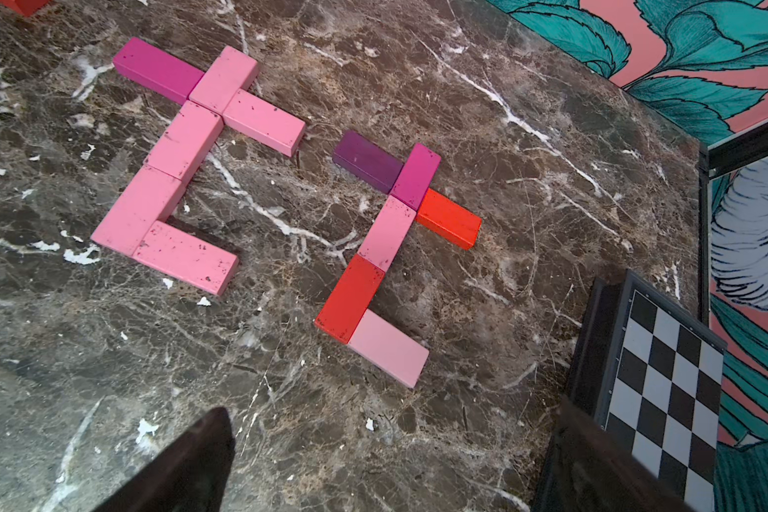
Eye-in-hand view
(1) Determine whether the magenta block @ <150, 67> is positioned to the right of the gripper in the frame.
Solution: nope
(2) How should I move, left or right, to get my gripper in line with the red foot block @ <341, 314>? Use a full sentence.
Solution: Aligning the TCP with the red foot block @ <341, 314> requires a shift to the left.
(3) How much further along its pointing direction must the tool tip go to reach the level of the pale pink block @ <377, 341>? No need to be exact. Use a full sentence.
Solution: For the fingertips to be even with the pale pink block @ <377, 341>, the arm must advance 13 centimeters.
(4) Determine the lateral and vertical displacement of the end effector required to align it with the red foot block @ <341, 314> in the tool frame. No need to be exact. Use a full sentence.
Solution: To line the gripper up with the red foot block @ <341, 314> in its own frame, it should move 4 centimeters left and 8 centimeters down.
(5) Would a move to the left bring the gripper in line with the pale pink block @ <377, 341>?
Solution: yep
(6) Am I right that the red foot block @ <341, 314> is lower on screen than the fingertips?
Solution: Nope.
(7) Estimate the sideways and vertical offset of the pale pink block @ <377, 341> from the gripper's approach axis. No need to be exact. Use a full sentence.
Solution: To line the gripper up with the pale pink block @ <377, 341> in its own frame, it should move 1 centimeter left and 10 centimeters down.
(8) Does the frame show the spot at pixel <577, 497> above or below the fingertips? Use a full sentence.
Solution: The spot at pixel <577, 497> appears below the fingertips in the frame.
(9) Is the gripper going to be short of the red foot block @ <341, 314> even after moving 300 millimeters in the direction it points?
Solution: nope
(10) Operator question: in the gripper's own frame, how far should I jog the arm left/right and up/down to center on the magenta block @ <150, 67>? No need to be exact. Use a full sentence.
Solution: The sideways and vertical offset from the gripper's axis to the magenta block @ <150, 67> is 20 centimeters left and 8 centimeters up.
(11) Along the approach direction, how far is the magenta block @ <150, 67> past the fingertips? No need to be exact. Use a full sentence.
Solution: Depth-wise, along the approach, the magenta block @ <150, 67> lies in front of the fingers by 23 centimeters.
